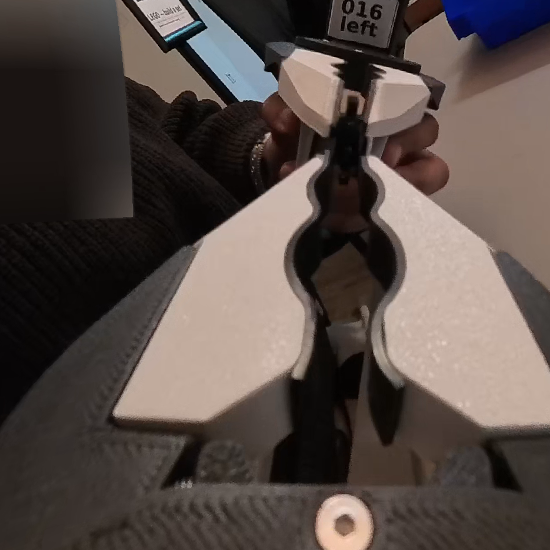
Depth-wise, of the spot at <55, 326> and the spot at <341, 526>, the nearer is the spot at <341, 526>.
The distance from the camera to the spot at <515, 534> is 2.0 inches.
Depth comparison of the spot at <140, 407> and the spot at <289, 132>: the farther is the spot at <289, 132>.
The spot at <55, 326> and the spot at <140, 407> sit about 6.8 inches from each other.
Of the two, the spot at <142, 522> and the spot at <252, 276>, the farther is the spot at <252, 276>.
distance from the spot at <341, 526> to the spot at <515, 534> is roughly 0.7 inches
